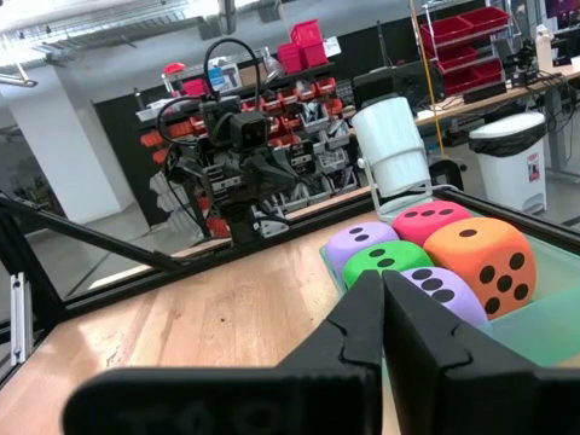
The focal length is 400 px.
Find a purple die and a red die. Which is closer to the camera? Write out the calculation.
Purple die: pixel (436, 279), depth ~ 28.1 cm
Red die: pixel (425, 218), depth ~ 44.0 cm
Compare the depths: 28.1 < 44.0
Closer: purple die
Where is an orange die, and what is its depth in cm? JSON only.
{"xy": [479, 247], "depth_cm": 34.4}
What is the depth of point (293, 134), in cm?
236.2
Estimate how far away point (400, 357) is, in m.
0.082
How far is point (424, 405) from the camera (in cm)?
6.7
